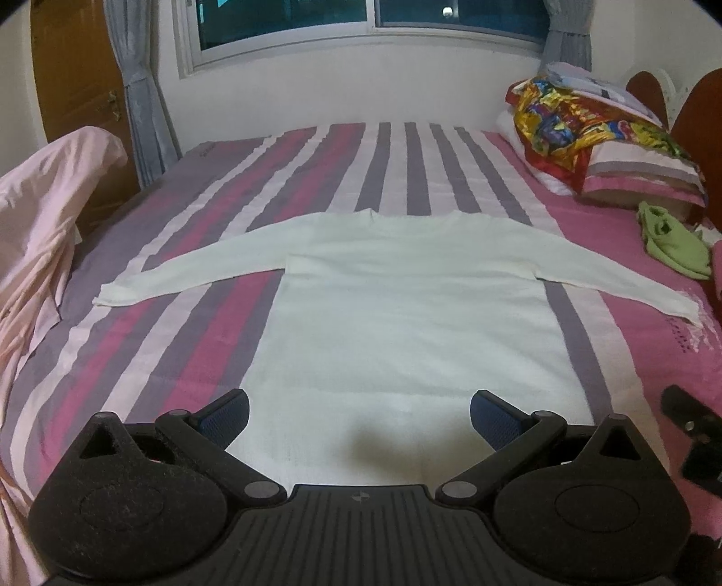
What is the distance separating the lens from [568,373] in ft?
1.098

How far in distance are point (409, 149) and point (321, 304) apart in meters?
0.747

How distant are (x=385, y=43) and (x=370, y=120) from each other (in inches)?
14.29

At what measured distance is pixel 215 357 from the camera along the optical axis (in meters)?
0.386

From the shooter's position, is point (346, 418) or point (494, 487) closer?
point (494, 487)

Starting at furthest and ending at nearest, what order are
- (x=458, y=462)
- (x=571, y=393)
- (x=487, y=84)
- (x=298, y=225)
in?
1. (x=487, y=84)
2. (x=298, y=225)
3. (x=571, y=393)
4. (x=458, y=462)

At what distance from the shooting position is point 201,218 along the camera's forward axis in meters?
0.701

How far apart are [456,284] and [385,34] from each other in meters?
1.235

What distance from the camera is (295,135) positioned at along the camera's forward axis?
3.993 ft

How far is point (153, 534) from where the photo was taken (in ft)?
0.132

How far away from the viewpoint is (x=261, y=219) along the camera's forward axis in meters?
0.652

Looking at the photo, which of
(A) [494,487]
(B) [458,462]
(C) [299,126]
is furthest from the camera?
(C) [299,126]

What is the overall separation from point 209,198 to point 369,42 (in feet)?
3.106

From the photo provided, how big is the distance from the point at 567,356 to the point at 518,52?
1.371 meters

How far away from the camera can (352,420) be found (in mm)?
316

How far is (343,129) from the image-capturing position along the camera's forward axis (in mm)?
1209

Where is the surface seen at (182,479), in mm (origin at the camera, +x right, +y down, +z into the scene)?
(-37, 35, 57)

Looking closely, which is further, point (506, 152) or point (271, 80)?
point (271, 80)

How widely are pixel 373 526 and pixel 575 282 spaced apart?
53.7 cm

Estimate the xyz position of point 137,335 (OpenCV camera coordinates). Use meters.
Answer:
(-0.334, 0.036, 0.423)

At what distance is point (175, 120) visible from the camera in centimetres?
125.0

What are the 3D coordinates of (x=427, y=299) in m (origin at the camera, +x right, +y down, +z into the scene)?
(0.088, -0.016, 0.442)

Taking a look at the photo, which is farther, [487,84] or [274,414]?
[487,84]
